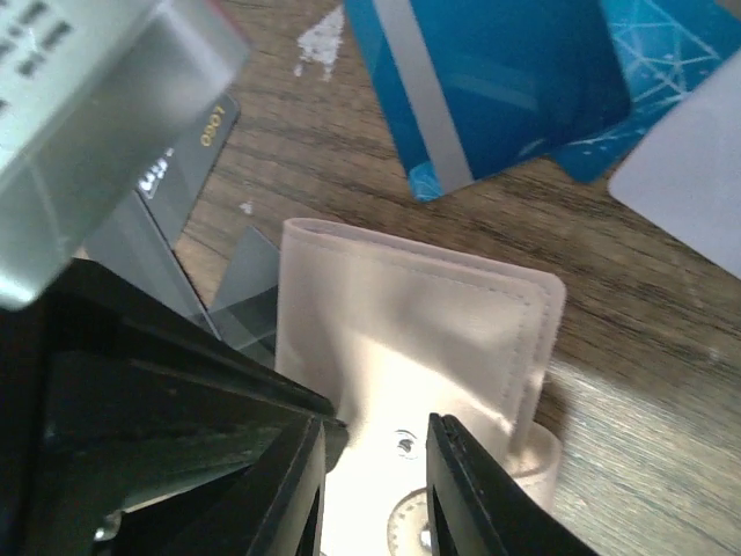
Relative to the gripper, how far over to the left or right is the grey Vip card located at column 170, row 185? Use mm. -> 78 mm to the left.
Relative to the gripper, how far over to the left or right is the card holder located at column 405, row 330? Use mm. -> 7 mm to the right.
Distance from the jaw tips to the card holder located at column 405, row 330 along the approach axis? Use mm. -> Around 26 mm.
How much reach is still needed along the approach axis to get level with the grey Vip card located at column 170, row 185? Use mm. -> Around 97 mm.
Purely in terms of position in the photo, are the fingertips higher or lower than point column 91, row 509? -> Higher.
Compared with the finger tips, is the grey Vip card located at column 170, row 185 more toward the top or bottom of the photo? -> Top.
